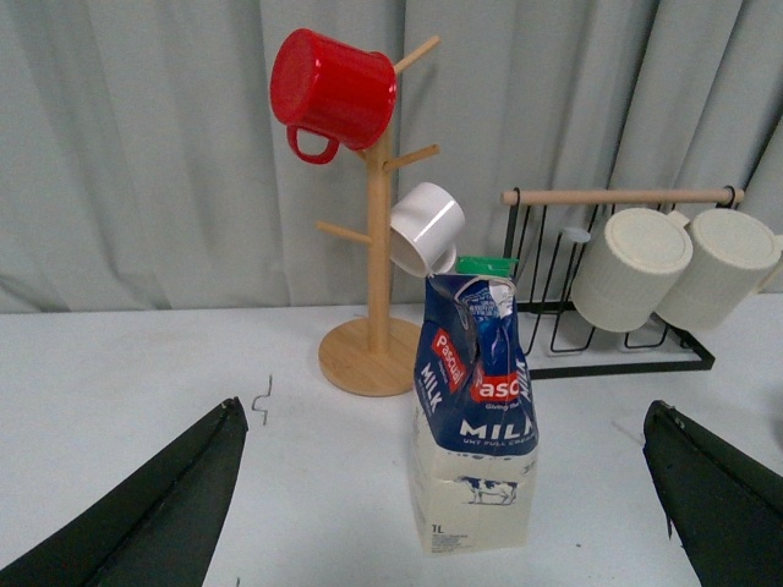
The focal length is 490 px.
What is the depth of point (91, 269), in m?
0.555
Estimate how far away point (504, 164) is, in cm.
51.7
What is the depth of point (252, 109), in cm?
46.7
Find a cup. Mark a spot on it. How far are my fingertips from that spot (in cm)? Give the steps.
Where the fingertips would meet: at (434, 403), depth: about 10.2 cm
Cup: at (333, 91), depth: about 33.5 cm
Forward = object depth - fingertip depth = 33.5 - 10.2 = 23.3 cm
Right of the fingertips: about -4.9 cm
Down from the fingertips: about -16.6 cm
Distance = sqrt(forward^2 + right^2 + down^2) = sqrt(23.3^2 + (-4.9)^2 + (-16.6)^2) = 29.0 cm
